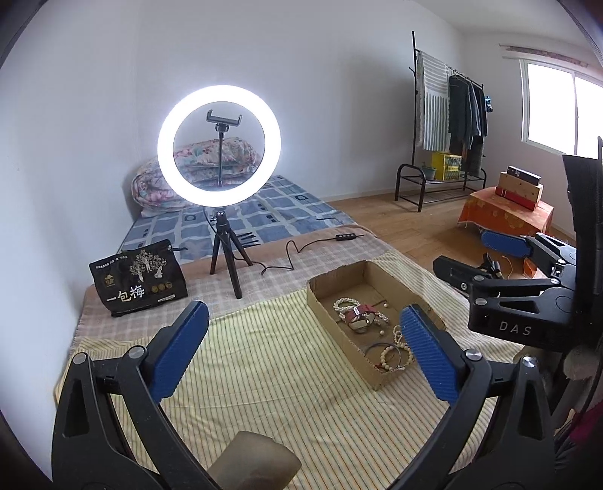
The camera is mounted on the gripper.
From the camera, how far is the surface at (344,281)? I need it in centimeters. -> 51.8 centimeters
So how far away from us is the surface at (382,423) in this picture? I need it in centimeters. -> 24.9 centimeters
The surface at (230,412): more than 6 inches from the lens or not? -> yep
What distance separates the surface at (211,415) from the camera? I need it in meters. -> 0.261 meters
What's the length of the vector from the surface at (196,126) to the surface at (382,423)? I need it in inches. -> 67.4 inches
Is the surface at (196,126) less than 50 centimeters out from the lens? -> nope
